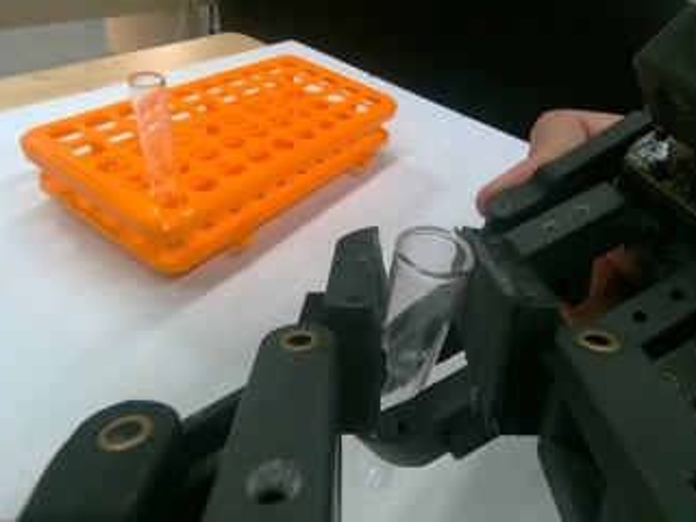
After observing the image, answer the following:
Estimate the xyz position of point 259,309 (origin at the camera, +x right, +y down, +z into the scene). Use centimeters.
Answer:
(-4.9, 2.8, 27.1)

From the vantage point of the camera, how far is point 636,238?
0.400ft

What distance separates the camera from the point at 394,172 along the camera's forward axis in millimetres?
403

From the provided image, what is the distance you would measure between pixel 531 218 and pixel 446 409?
61 millimetres

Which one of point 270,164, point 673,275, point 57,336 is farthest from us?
point 270,164

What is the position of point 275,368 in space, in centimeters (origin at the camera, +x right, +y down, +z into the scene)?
(-1.0, 1.5, 6.6)

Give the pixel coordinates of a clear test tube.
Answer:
(151,131)

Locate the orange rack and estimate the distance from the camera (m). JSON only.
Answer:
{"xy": [270, 120], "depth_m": 0.339}

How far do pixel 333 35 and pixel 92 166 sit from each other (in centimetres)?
119.0

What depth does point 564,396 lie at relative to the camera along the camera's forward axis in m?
0.07

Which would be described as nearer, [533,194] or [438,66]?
[533,194]

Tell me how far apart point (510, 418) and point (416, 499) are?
146 mm

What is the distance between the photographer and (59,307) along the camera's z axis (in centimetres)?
25.4

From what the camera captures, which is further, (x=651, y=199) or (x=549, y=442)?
(x=651, y=199)

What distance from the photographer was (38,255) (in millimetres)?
278

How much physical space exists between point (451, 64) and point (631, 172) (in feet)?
3.54

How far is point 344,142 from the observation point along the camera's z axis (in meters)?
0.34

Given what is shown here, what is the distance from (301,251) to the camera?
0.31 meters

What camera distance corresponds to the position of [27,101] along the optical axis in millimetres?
438
